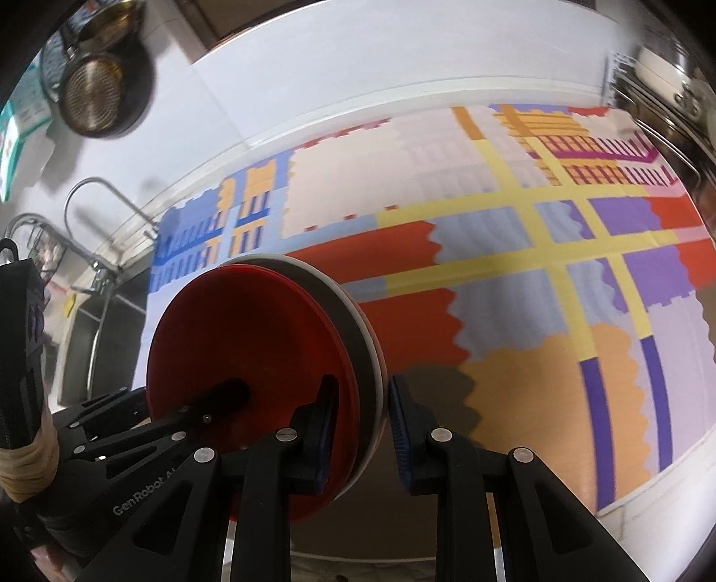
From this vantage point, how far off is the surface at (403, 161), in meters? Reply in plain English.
The surface at (403, 161) appears at a camera distance of 0.329 meters.
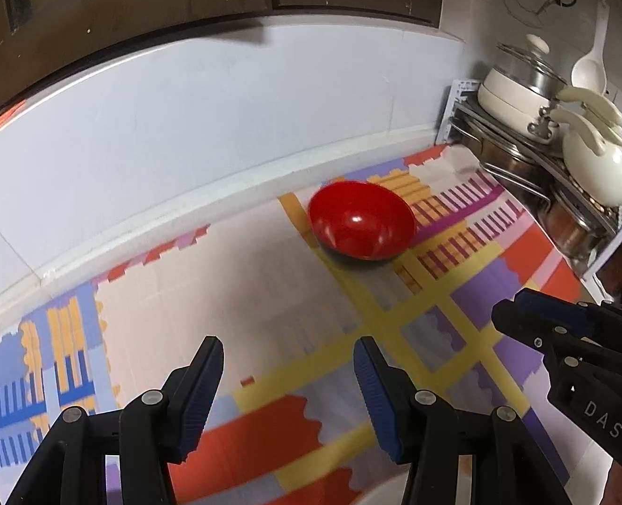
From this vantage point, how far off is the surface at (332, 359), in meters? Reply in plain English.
The surface at (332, 359) appears at a camera distance of 0.271 meters.
